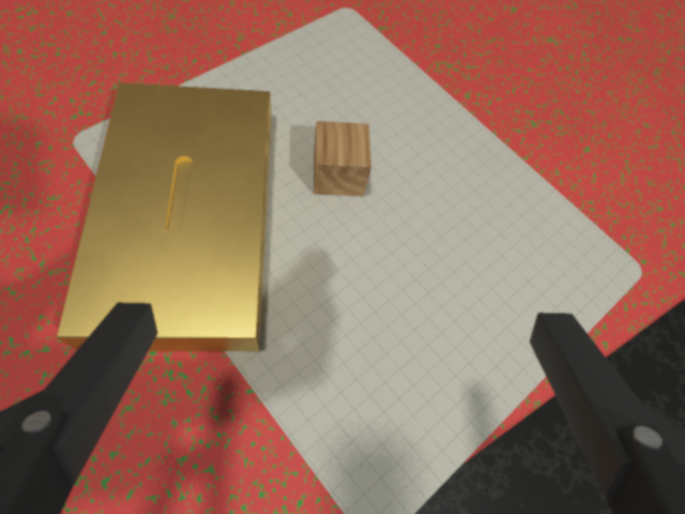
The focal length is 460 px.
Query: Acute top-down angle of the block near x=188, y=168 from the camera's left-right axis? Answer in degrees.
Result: 89
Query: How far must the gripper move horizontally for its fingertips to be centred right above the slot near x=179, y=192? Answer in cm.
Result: 11.9
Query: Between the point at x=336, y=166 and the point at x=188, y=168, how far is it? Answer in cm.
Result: 7.8
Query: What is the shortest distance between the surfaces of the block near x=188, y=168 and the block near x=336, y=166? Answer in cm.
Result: 2.6
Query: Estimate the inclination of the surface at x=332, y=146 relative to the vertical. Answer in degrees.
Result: 90
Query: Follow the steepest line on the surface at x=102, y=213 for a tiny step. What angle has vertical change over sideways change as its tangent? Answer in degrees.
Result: 0
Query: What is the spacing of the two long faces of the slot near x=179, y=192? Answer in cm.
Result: 0.9
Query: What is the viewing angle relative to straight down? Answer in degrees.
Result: 26
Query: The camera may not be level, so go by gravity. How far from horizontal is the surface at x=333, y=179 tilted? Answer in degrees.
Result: 90
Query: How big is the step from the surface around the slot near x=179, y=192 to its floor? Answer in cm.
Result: 0.4
